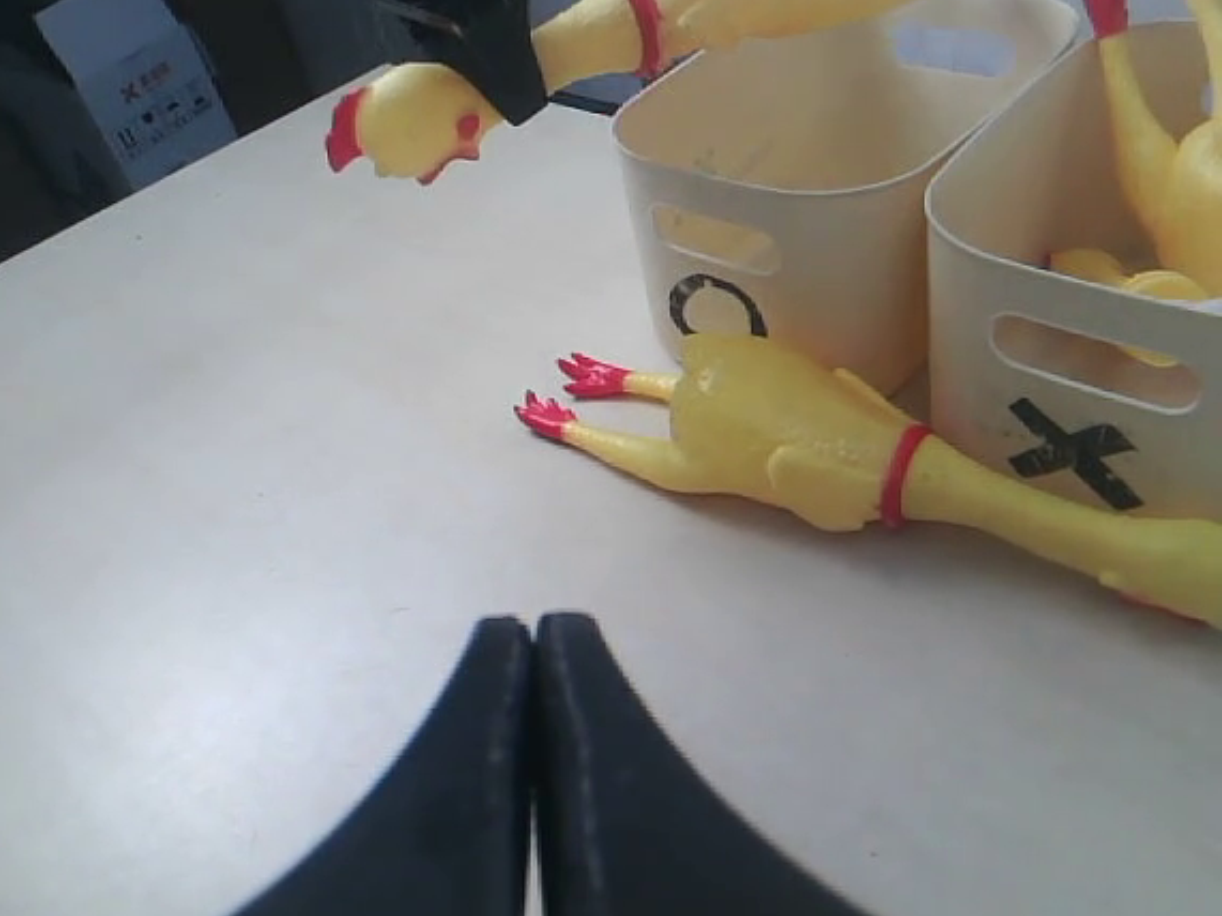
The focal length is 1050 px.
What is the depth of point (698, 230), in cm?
54.0
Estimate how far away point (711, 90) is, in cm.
62.5
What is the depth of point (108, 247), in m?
0.90
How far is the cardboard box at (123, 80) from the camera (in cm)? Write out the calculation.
True size ≈ 21.7 cm
Endpoints: (82, 100), (198, 45)
Size in pixels = √((198 − 82)² + (100 − 45)²) = 128 px
Depth = focal length × true size ÷ size in pixels = 1050 × 21.7 ÷ 128 = 178.0 cm
